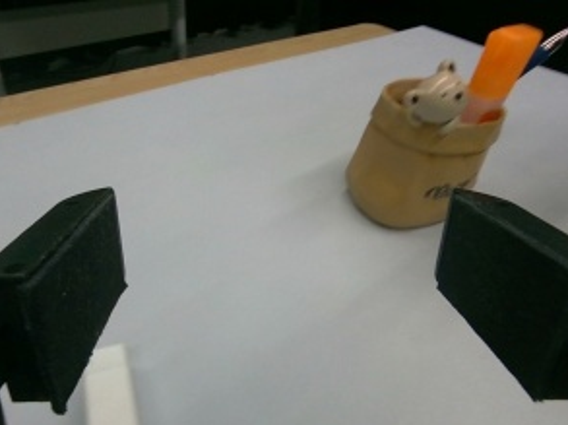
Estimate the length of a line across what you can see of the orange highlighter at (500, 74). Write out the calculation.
Actual span ≈ 2.1 cm
Opposite edges: (479, 63), (513, 82)
Apparent span = √((513 − 479)² + (82 − 63)²) = 39 px
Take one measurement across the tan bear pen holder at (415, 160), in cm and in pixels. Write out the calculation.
Actual span ≈ 7.7 cm
Opposite edges: (364, 133), (474, 182)
Apparent span = √((474 − 364)² + (182 − 133)²) = 120 px
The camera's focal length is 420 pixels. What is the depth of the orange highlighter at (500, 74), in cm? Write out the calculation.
Distance from the camera = focal length × actual span ÷ apparent span = 420 × 2.1 ÷ 39 = 22.6 cm
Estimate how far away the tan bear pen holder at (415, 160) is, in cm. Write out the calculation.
Distance from the camera = focal length × actual span ÷ apparent span = 420 × 7.7 ÷ 120 = 26.9 cm
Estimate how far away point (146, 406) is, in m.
0.187
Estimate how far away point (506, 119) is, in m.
0.426
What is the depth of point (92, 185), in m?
0.302
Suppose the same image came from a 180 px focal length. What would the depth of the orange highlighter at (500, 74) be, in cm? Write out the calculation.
Distance from the camera = focal length × actual span ÷ apparent span = 180 × 2.1 ÷ 39 = 9.7 cm
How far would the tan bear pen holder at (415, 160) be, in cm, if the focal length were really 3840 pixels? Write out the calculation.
Distance from the camera = focal length × actual span ÷ apparent span = 3840 × 7.7 ÷ 120 = 246.4 cm
